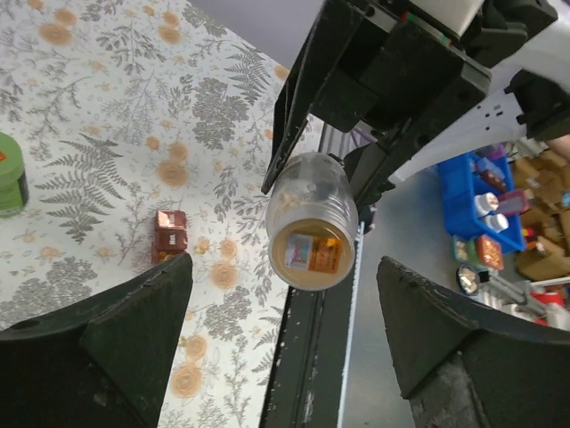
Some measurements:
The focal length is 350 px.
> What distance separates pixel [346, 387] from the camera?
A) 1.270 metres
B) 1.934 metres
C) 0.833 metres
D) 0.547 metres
D)
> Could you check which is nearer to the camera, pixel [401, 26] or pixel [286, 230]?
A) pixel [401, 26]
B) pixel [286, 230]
B)
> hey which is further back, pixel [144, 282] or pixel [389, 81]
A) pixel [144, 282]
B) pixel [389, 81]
B)
